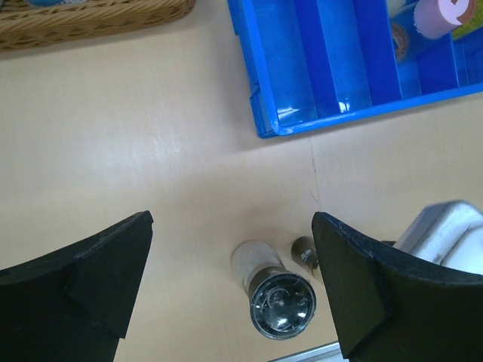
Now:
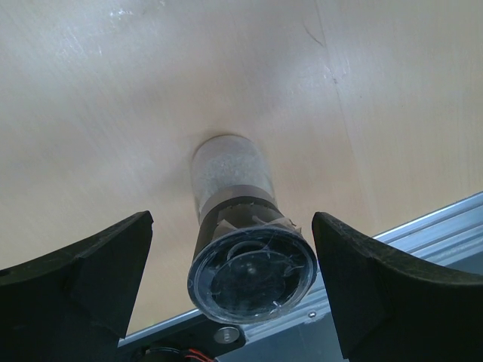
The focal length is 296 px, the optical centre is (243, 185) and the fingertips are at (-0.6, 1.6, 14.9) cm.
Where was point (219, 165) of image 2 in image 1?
[254, 254]
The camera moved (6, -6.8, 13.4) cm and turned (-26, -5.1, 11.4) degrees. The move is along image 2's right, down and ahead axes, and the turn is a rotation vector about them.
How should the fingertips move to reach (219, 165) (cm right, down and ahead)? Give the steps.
Match in image 1: (254, 254)
Lens distortion: small
Without the rotation = (254, 254) rotated by (26, 5.1, -11.4) degrees = (281, 112)
Shift in x = 281 − 219 = 62 px
Pixels from centre = 281 − 243 = 38 px
Depth = (focal length × move right − pixels from centre × move ahead) ÷ shift = (296 × 6 − 38 × 13.4) ÷ 62 = (1776 − 509.2) ÷ 62 = 1266.8 ÷ 62 = 20.4 cm
Right of the camera = (x − centre x) × depth ÷ focal length = (219 − 243) × 20.4 ÷ 296 = -1.7 cm
Down from the camera = (y − centre y) × depth ÷ focal length = (165 − 185) × 20.4 ÷ 296 = -1.4 cm
Offset = (right, down, depth) − fingertips = (-1.7, -1.4, 20.4) − (-0.6, 1.6, 14.9) = (-1.1, -3.0, 5.5) cm
Between the fingers? no
